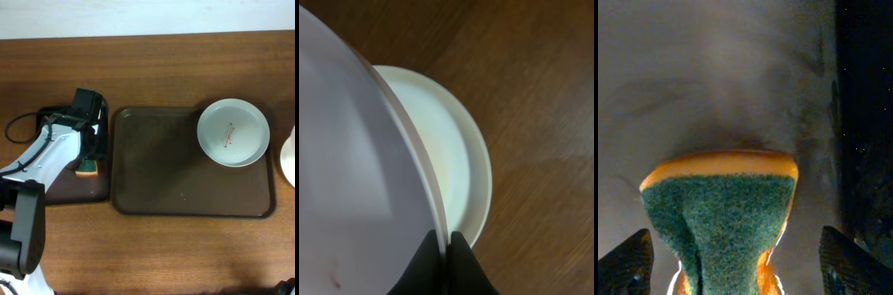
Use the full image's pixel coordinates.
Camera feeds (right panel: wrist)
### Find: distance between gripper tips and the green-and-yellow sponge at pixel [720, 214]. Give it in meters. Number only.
0.01

